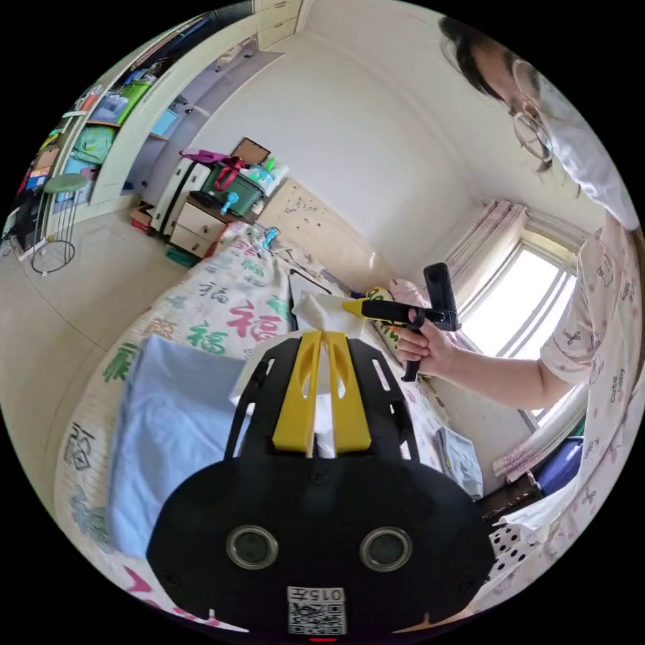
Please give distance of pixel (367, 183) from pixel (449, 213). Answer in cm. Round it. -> about 194 cm
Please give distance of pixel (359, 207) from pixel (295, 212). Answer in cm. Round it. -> about 108 cm
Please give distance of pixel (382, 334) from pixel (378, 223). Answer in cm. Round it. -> about 196 cm
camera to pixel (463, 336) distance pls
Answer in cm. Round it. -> about 253 cm
